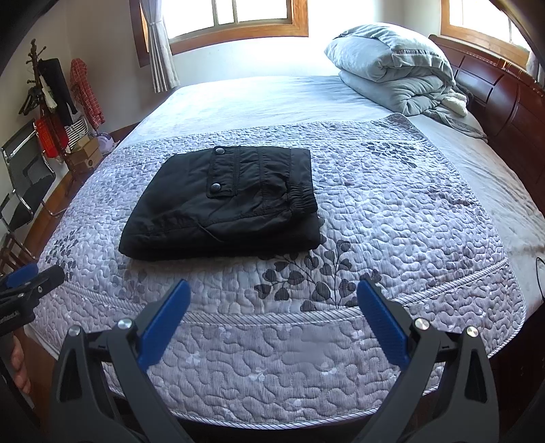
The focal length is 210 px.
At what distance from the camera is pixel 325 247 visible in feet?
1.077

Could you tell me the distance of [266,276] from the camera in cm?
30.4

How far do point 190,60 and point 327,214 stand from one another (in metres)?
2.072

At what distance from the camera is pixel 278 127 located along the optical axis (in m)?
0.682

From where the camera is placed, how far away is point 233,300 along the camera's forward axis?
0.930ft

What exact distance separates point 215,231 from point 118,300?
0.229 metres

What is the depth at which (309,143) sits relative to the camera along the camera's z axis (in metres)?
0.576

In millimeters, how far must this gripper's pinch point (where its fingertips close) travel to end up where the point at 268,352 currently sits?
168

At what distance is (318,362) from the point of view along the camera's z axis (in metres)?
0.221

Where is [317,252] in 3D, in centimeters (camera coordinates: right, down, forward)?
(6.8, 4.5, 32.2)

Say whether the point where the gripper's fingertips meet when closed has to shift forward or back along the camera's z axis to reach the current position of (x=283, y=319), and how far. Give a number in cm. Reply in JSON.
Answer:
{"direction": "forward", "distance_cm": 13.4}

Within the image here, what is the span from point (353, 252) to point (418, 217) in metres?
0.178

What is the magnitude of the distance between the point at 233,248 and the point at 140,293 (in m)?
0.180

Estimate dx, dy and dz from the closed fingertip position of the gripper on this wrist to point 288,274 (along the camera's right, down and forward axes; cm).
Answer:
(2.0, 3.8, 17.4)

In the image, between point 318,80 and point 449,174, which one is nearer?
point 449,174

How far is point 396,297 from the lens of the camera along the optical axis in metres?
0.267

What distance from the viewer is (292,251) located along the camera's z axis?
321 millimetres

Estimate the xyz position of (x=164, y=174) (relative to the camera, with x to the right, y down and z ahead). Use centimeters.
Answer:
(-21.8, -9.7, 36.3)

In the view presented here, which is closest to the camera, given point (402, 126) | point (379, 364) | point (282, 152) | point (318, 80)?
point (379, 364)

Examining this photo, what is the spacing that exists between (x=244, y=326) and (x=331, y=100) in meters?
1.018

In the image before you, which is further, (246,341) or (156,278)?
(156,278)

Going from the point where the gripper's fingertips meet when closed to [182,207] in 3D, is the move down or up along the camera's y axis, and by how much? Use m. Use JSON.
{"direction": "up", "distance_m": 0.062}

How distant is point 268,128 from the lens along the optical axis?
680mm

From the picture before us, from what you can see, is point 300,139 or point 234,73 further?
point 234,73

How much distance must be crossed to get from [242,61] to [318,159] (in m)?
1.714

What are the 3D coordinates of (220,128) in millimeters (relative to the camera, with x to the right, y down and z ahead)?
(-204, -359, 716)

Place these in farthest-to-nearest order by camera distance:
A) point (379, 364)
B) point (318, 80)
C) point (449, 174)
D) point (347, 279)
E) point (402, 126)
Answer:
point (318, 80), point (402, 126), point (449, 174), point (347, 279), point (379, 364)
